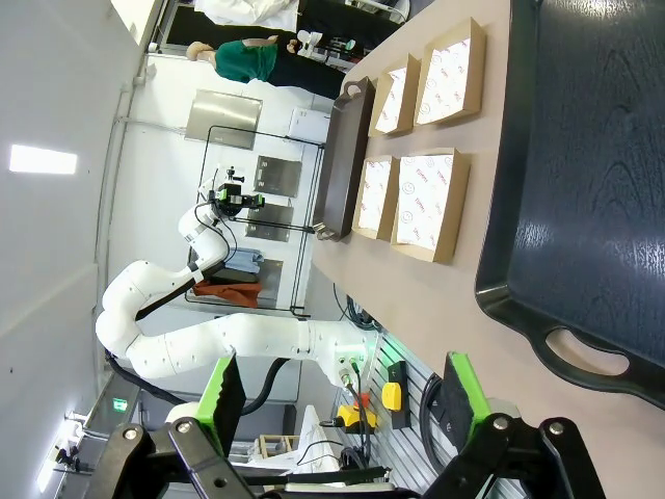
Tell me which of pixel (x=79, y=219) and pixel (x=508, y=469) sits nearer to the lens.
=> Pixel (x=508, y=469).
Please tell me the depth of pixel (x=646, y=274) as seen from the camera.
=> 20.5 centimetres.
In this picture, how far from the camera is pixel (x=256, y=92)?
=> 410.2 centimetres.
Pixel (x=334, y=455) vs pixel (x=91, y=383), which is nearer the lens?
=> Pixel (x=334, y=455).
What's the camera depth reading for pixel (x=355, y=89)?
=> 91.3 centimetres.
